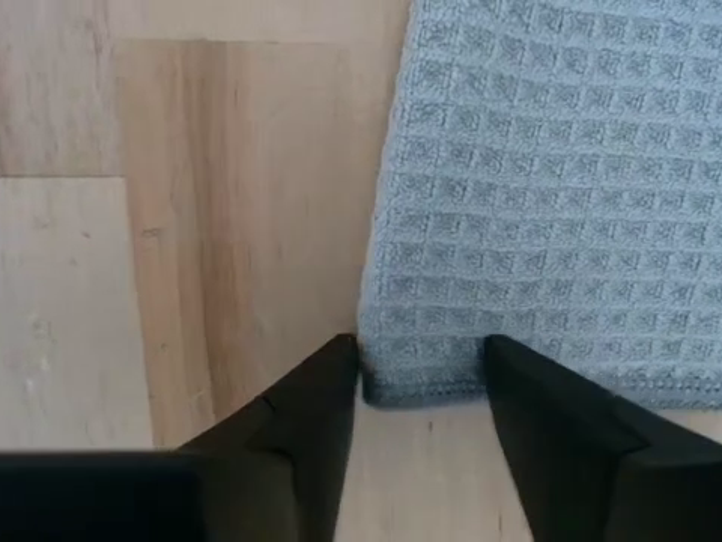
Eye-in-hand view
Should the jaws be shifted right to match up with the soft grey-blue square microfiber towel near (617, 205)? Yes.
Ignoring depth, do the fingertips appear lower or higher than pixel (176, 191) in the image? Lower.
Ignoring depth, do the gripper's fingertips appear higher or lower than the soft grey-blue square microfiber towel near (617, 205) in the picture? Lower.
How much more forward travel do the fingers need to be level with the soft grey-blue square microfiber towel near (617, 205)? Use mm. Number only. 5
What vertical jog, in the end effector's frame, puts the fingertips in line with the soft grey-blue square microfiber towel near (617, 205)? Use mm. 34 up
